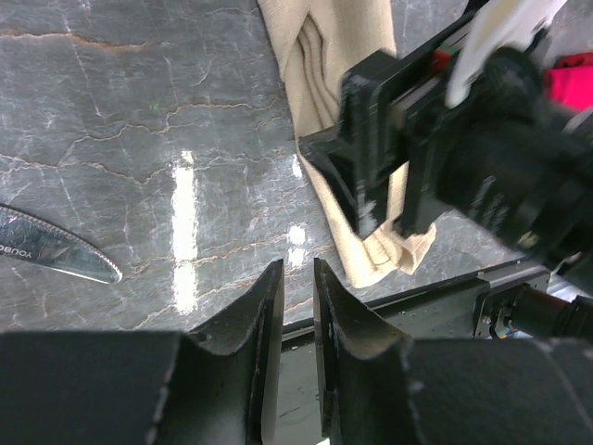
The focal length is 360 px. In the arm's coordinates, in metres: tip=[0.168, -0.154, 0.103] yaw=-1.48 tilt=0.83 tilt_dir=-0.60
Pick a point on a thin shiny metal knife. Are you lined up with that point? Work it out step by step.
Thin shiny metal knife: pixel (31, 240)
Spot straight below the gripper: (210, 219)
Gap right in the image: about -0.092 m
Gap up in the image: about 0.003 m
Image right, in the arm's axes = (cos(yaw), sin(yaw)) = (cos(-1.48), sin(-1.48)) = (0.091, -0.996)
Image up, in the arm's axes = (-sin(yaw), cos(yaw)) = (0.996, 0.091)
Move = gap right * image right + gap up * image up = -0.092 * (0.091, -0.996) + 0.003 * (0.996, 0.091) = (-0.005, 0.092) m
New position = tip + move = (0.168, -0.154) + (-0.005, 0.092) = (0.163, -0.062) m
Length of the move = sqrt((-0.005)^2 + 0.092^2) = 0.092 m
Lined up (within 0.02 m)? 0.092 >= 0.02, so no
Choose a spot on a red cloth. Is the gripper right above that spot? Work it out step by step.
Red cloth: pixel (569, 83)
Spot straight below the gripper: (210, 219)
Gap right in the image: about 0.403 m
Gap up in the image: about 0.098 m
Image right, in the arm's axes = (cos(yaw), sin(yaw)) = (cos(-1.48), sin(-1.48)) = (0.091, -0.996)
Image up, in the arm's axes = (-sin(yaw), cos(yaw)) = (0.996, 0.091)
Move = gap right * image right + gap up * image up = 0.403 * (0.091, -0.996) + 0.098 * (0.996, 0.091) = (0.134, -0.392) m
New position = tip + move = (0.168, -0.154) + (0.134, -0.392) = (0.302, -0.546) m
Length of the move = sqrt(0.134^2 + (-0.392)^2) = 0.414 m
Lined up (within 0.02 m)? 0.414 >= 0.02, so no
